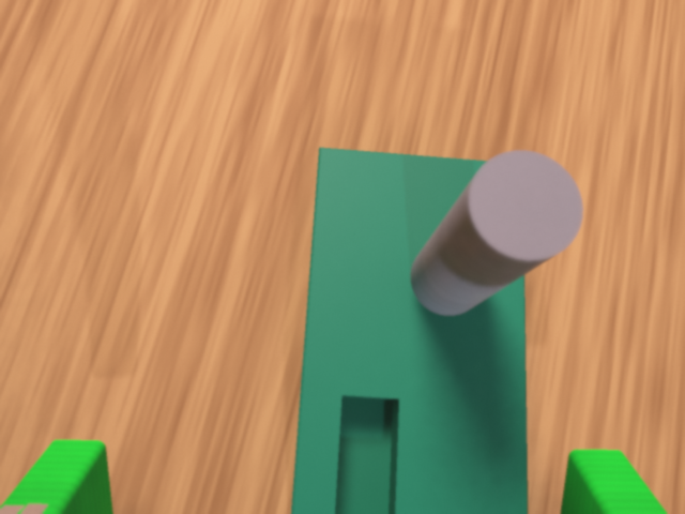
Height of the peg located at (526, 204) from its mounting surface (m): 0.049
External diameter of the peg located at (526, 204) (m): 0.016
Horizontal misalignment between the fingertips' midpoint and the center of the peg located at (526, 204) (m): 0.048
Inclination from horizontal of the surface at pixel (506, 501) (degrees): 0
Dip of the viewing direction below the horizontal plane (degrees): 75
